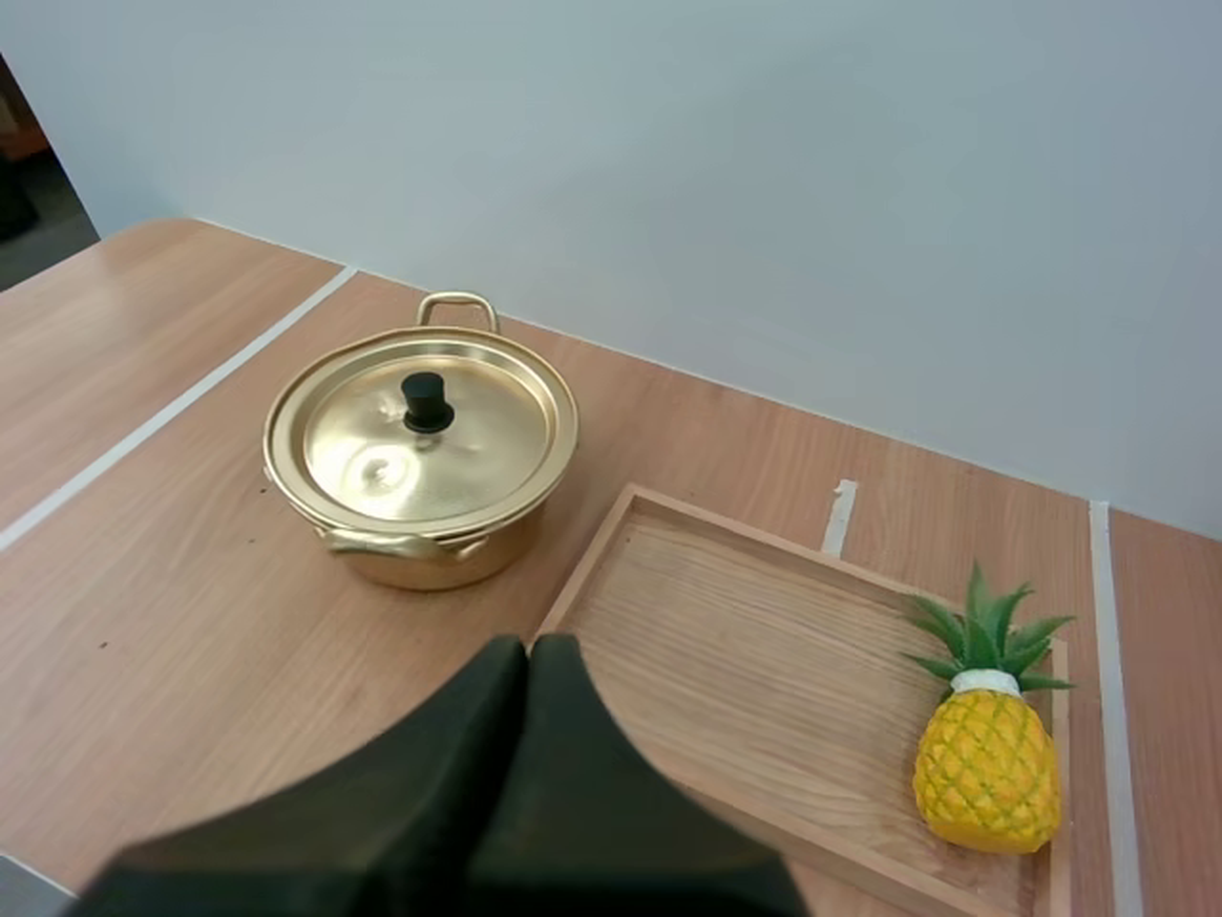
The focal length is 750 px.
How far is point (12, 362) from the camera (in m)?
0.539
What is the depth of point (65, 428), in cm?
49.6
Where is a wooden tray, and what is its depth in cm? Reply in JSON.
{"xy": [739, 650], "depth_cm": 40.2}
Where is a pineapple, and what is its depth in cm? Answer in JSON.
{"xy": [986, 788], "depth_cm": 30.3}
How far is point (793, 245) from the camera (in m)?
0.476
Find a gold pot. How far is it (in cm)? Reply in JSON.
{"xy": [422, 444], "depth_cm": 40.0}
